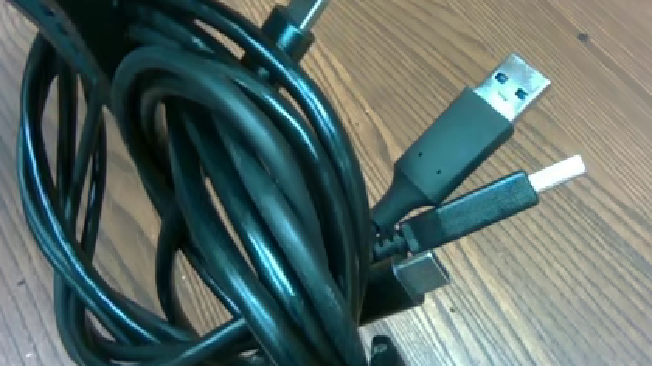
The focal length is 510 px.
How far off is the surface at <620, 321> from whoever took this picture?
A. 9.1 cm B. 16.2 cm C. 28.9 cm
C
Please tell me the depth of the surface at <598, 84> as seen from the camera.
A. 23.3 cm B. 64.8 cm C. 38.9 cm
C
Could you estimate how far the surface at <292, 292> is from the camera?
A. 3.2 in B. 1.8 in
A
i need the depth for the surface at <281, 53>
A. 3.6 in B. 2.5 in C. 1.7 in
A
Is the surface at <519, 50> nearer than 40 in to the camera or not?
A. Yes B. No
A
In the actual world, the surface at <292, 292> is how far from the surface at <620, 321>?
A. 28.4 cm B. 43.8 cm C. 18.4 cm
A
